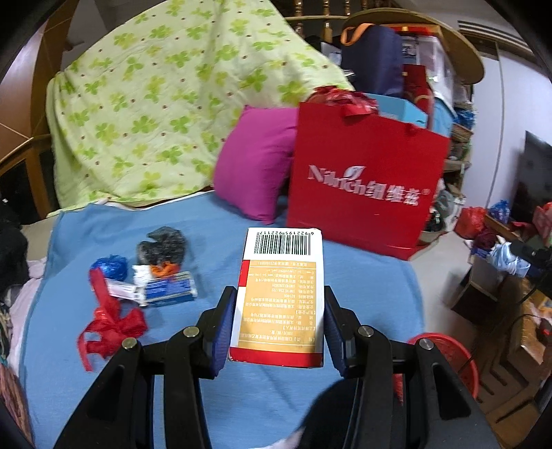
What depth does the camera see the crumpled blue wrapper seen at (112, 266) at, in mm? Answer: The crumpled blue wrapper seen at (112, 266) sits about 339 millimeters away.
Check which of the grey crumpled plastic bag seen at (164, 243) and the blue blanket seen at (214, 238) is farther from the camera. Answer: The blue blanket is farther.
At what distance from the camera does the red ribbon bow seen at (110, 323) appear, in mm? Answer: The red ribbon bow seen at (110, 323) sits about 240 millimeters away.
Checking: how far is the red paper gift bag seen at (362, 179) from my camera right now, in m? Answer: Approximately 0.390 meters.
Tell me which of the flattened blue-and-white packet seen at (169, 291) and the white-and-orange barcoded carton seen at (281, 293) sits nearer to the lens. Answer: The white-and-orange barcoded carton is closer.
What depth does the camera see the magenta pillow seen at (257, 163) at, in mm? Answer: Its depth is about 552 millimeters.
